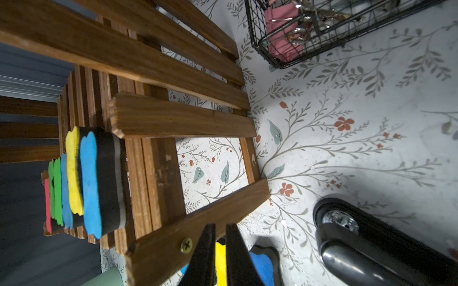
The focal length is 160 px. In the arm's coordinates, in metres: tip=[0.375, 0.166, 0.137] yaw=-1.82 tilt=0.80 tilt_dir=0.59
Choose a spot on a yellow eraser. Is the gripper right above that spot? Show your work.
Yellow eraser: at (72, 140)
Where the gripper would land: (285, 188)
Error right in the picture ~ -0.134 m
Error up in the picture ~ 0.051 m
Picture right, in the arm's axes = (cos(yaw), sin(yaw)) = (cos(-1.82), sin(-1.82)) = (-0.247, -0.969)
Picture up, in the arm's axes = (-sin(yaw), cos(yaw)) = (0.969, -0.247)
Move = error right * picture right + error up * picture up = -0.134 * (-0.247, -0.969) + 0.051 * (0.969, -0.247) = (0.083, 0.117) m
New position = tip + move = (0.375, 0.166) + (0.083, 0.117) = (0.458, 0.283) m
Distance to move = sqrt(0.083**2 + 0.117**2) = 0.143 m
Lined up (within 0.02 m)? 0.143 >= 0.02, so no
